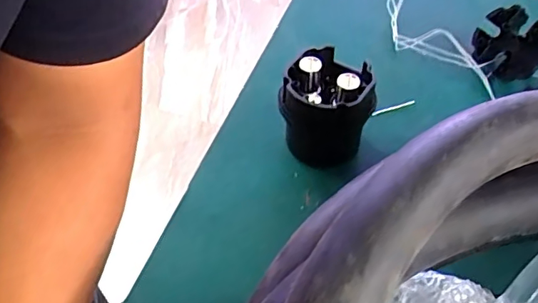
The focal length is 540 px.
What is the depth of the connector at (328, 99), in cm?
43.7
